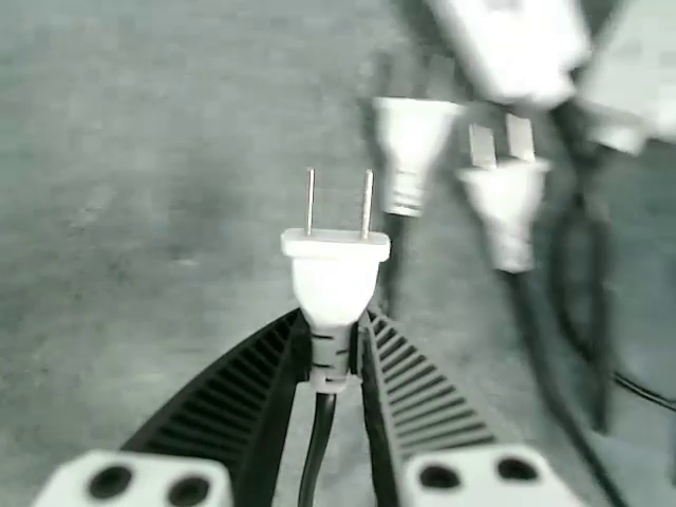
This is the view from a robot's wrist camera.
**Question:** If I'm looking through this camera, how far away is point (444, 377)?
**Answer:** From the lens, point (444, 377) is about 9.7 cm away.

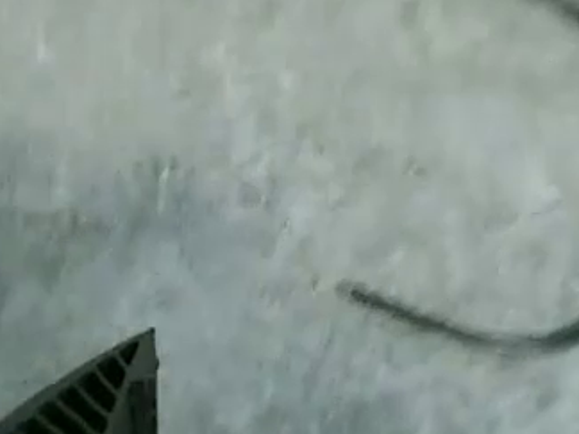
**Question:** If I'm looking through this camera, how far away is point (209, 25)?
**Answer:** From the lens, point (209, 25) is about 26.0 cm away.

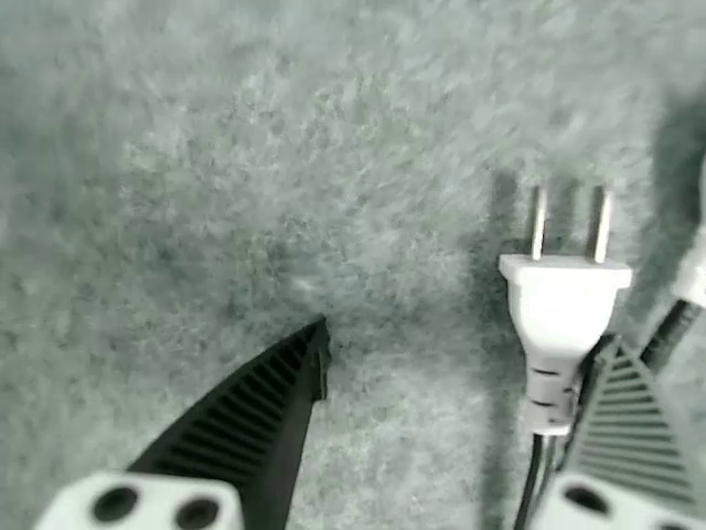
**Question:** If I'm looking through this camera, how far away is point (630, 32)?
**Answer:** From the lens, point (630, 32) is about 9.5 cm away.

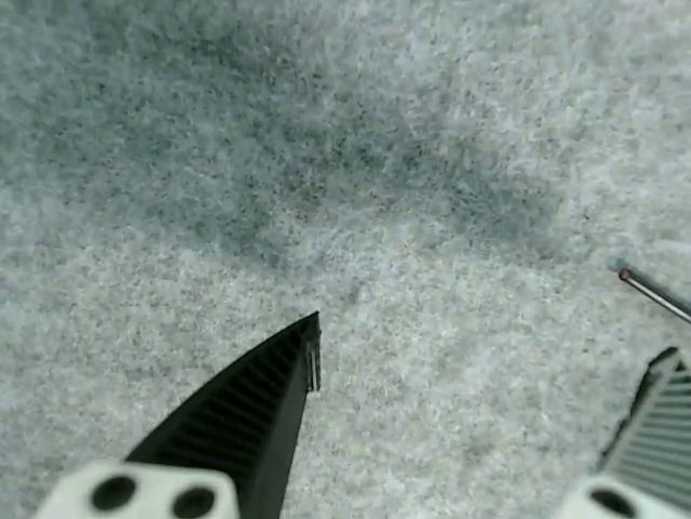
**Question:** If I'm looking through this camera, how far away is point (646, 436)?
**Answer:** From the lens, point (646, 436) is about 8.3 cm away.

